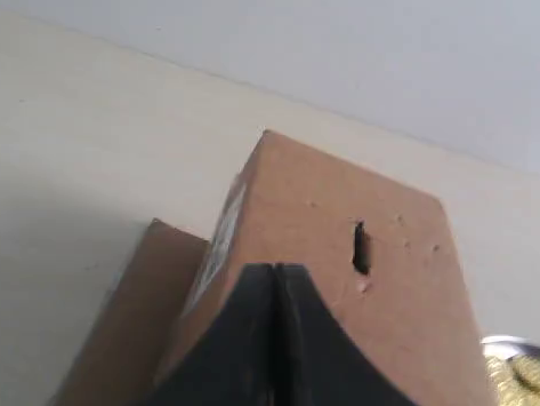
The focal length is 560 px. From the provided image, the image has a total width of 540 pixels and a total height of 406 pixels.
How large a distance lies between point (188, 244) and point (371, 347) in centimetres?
19.7

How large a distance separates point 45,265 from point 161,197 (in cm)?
11.6

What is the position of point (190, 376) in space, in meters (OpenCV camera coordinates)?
(-0.010, 0.023, 0.076)

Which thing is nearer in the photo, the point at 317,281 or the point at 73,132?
the point at 317,281

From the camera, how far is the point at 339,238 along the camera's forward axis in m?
0.307

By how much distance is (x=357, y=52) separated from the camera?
2.160ft

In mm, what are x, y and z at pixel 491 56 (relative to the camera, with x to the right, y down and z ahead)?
(268, -177, 670)

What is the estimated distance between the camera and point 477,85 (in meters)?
0.692

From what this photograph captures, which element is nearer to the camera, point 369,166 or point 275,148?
point 275,148

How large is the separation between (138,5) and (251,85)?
0.523 ft

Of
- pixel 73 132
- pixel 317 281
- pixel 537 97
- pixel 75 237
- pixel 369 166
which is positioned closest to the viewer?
pixel 317 281

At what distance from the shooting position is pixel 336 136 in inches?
25.95

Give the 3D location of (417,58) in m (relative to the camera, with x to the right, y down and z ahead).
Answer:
(0.178, -0.174, 0.667)

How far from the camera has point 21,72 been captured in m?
0.519

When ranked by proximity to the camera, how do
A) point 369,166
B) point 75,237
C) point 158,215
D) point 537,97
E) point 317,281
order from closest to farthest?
point 317,281, point 75,237, point 158,215, point 369,166, point 537,97

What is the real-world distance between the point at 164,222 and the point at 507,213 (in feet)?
1.405

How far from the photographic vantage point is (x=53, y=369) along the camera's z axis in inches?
12.12

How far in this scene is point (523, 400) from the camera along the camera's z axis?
1.361 ft

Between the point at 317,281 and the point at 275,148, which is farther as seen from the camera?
the point at 275,148

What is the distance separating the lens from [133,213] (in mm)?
424

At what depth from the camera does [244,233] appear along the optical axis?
0.917 feet

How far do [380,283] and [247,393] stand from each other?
0.226 m

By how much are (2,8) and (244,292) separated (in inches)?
24.66
